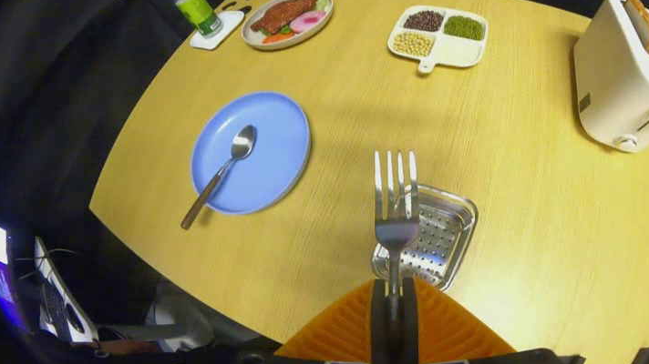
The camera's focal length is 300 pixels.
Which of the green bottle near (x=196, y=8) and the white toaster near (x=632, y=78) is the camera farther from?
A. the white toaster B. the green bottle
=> B.
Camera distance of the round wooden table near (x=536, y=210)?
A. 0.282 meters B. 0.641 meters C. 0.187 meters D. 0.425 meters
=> A.
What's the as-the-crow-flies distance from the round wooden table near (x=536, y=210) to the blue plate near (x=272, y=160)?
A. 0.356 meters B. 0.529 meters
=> A.
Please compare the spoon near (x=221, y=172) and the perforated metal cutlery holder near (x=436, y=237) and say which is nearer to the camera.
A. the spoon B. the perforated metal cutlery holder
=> B.
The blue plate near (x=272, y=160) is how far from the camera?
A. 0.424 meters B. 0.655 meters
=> A.
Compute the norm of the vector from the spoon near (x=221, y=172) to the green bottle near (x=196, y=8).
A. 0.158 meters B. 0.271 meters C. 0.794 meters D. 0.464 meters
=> D.
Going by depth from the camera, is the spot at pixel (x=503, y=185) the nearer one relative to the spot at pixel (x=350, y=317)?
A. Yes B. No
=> B.
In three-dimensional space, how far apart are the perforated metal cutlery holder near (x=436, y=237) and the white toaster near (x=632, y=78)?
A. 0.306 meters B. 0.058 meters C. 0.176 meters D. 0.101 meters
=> A.
